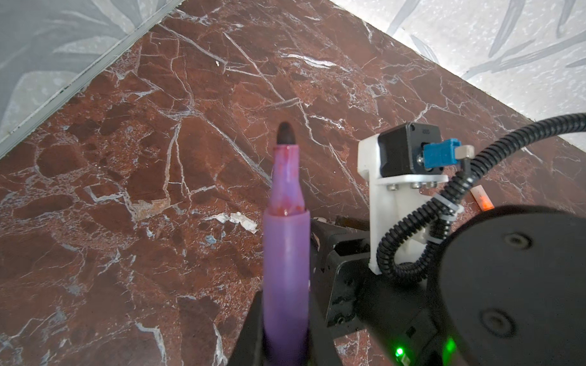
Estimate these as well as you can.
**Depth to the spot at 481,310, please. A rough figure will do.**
0.06 metres.

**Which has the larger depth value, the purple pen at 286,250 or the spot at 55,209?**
The spot at 55,209.

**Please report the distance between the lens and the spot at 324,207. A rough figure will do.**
0.27 metres.

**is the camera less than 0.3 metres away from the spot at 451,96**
No.

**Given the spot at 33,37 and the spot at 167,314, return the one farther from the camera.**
The spot at 33,37.

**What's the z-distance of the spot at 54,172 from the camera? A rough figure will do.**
0.20 metres.

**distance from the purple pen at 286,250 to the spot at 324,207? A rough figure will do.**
0.21 metres.

